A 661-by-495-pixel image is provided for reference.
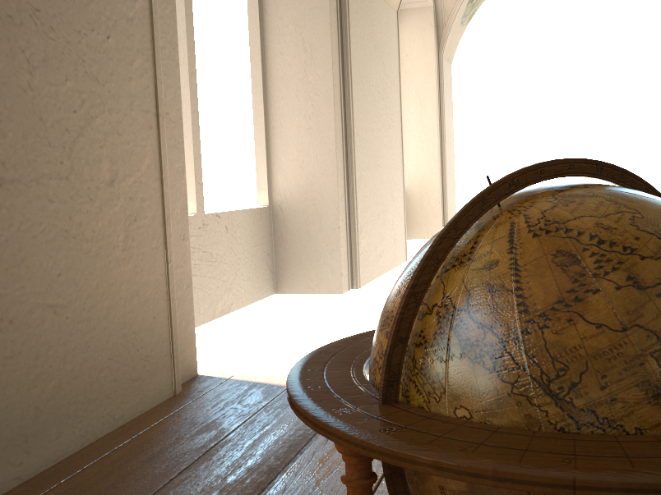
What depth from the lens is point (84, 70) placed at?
4.12 m

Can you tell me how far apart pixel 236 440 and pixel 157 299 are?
4.02 ft

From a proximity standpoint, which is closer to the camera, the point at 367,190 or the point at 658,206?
the point at 658,206

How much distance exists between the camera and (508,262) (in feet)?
4.45

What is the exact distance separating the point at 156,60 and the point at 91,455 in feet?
8.30

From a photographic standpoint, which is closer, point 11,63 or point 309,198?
point 11,63

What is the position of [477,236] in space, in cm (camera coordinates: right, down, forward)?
(29, -2, 146)

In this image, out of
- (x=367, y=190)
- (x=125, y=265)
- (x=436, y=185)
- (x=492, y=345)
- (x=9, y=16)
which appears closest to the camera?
(x=492, y=345)

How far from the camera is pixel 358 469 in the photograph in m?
1.37

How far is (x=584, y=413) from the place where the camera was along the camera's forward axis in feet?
3.96

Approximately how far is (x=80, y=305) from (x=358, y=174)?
19.6 feet

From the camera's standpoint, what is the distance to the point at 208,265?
768 centimetres

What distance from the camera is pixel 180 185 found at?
532cm

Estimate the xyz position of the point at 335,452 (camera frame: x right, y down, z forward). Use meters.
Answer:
(0.02, 1.07, 3.82)

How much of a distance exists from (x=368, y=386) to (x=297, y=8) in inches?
321

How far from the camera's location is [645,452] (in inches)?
43.5

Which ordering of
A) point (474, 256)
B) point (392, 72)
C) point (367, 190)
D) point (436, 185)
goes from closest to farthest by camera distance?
point (474, 256) → point (367, 190) → point (392, 72) → point (436, 185)

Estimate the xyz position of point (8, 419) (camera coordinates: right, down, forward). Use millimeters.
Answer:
(-1553, 829, 3533)

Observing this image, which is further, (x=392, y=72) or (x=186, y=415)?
(x=392, y=72)

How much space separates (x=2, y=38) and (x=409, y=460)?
3207 mm

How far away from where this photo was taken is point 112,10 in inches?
173

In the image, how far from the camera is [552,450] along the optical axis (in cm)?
113

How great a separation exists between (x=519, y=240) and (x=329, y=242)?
7793mm
